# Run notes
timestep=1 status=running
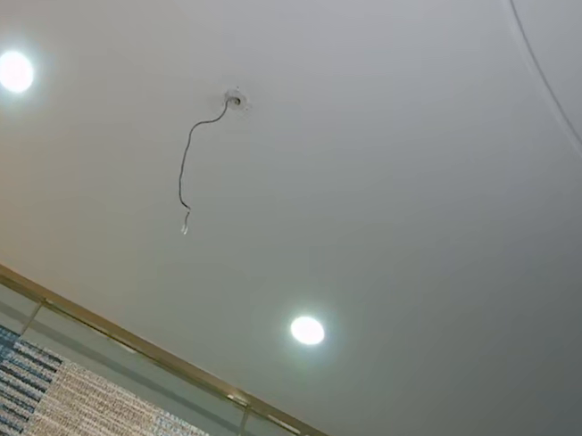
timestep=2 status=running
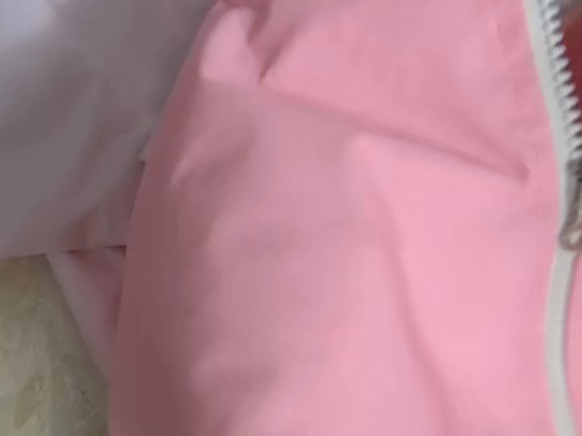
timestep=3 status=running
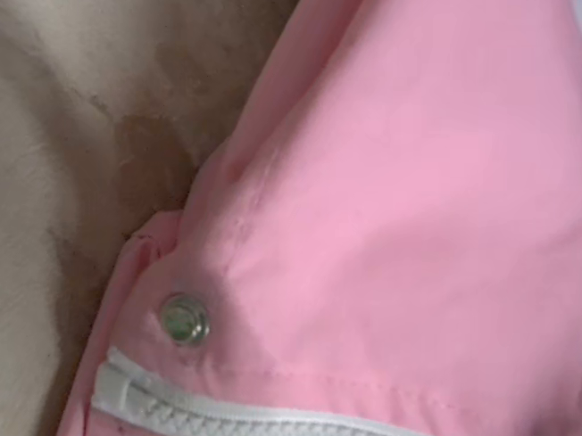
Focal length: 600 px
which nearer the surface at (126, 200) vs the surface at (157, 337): The surface at (157, 337)
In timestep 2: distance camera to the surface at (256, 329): 0.14 m
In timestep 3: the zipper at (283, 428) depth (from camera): 0.13 m
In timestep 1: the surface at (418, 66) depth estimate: 1.60 m
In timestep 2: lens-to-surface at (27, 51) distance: 0.27 m
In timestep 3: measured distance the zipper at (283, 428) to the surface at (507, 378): 0.05 m
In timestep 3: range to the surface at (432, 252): 0.14 m
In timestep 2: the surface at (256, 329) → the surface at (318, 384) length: 0.02 m
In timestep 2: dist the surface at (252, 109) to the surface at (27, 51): 0.16 m
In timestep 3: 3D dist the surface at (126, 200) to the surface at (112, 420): 0.05 m
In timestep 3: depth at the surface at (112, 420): 0.13 m
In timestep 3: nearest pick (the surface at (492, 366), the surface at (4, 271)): The surface at (4, 271)
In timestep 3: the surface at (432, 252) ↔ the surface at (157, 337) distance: 0.06 m
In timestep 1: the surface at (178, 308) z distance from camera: 2.52 m
